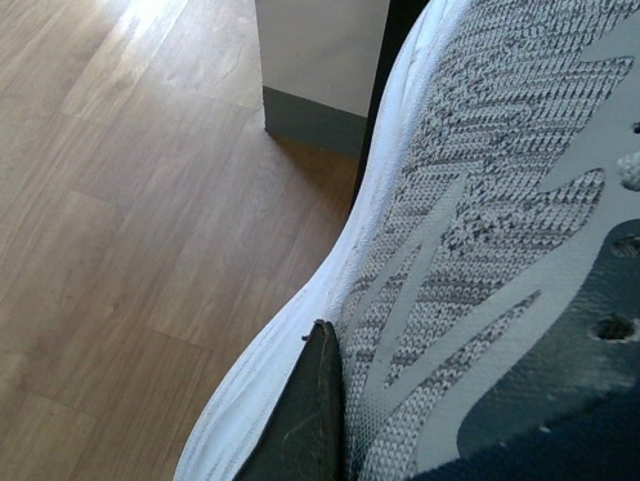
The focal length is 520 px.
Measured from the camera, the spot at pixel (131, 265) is 0.708 metres away.
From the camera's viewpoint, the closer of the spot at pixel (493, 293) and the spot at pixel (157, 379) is the spot at pixel (493, 293).
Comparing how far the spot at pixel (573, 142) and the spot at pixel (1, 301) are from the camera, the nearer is the spot at pixel (573, 142).
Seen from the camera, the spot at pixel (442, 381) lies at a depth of 0.071 metres.
